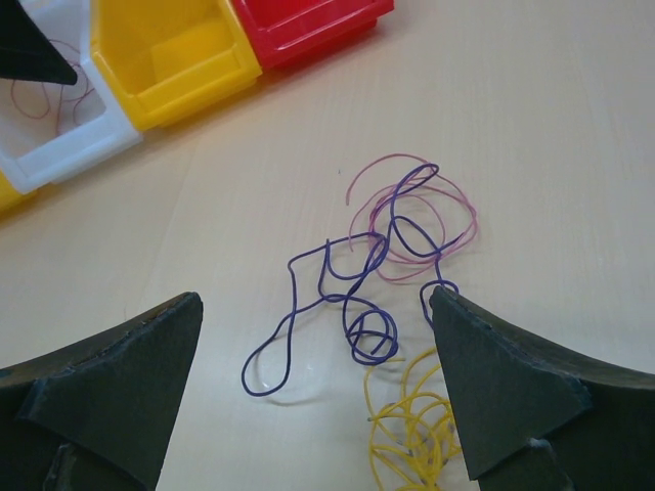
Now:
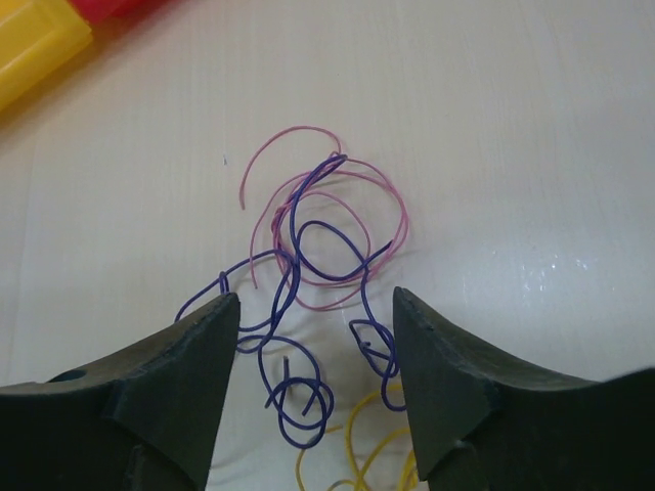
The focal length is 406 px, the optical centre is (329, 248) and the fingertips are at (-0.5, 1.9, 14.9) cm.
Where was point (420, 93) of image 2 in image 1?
[498, 141]
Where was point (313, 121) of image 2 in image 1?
[412, 151]
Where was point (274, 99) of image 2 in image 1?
[384, 134]
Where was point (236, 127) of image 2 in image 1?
[351, 149]
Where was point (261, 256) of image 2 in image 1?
[357, 236]
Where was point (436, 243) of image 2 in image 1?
[498, 247]
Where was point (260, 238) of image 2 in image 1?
[357, 225]
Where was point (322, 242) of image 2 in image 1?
[405, 232]
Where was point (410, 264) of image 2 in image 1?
[475, 260]
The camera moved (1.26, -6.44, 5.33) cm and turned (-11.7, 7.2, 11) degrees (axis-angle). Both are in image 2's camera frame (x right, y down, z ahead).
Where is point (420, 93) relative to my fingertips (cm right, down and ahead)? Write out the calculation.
In image 1: (498, 141)
Lens distortion: small
Corrected for the turn = (498, 141) rotated by (11.7, -7.2, -11) degrees = (420, 25)
Disparity in y = 25 - 93 = -68 px
Pixels from centre = 25 - 248 = -223 px
Depth = (focal length * move down - pixels from centre * move ahead) / disparity = (406 * (-6.44) - (-223) * 5.33) / (-68) = (-2614.64 - (-1188.59)) / (-68) = -1426.05 / (-68) = 21.0 cm
Right of the camera = (x - centre x) * depth / focal length = (420 - 329) * 21.0 / 406 = 4.7 cm
Down from the camera = (y - centre y) * depth / focal length = (93 - 248) * 21.0 / 406 = -8.0 cm
Offset = (right, down, depth) - fingertips = (4.7, -8.0, 21.0) - (-0.5, 1.9, 14.9) = (5.2, -9.9, 6.1) cm
Between the fingers? no
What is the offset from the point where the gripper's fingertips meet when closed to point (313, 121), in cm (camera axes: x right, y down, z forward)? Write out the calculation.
In image 1: (412, 151)
Lens distortion: small
Corrected for the turn = (412, 151) rotated by (11.7, -7.2, -11) degrees = (335, 50)
Disparity in y = 50 - 121 = -71 px
Pixels from centre = 50 - 248 = -198 px
Depth = (focal length * move down - pixels from centre * move ahead) / disparity = (406 * (-6.44) - (-198) * 5.33) / (-71) = (-2614.64 - (-1055.34)) / (-71) = -1559.3 / (-71) = 22.0 cm
Right of the camera = (x - centre x) * depth / focal length = (313 - 329) * 22.0 / 406 = -0.9 cm
Down from the camera = (y - centre y) * depth / focal length = (121 - 248) * 22.0 / 406 = -6.9 cm
Offset = (right, down, depth) - fingertips = (-0.9, -6.9, 22.0) - (-0.5, 1.9, 14.9) = (-0.4, -8.8, 7.1) cm
Between the fingers? no
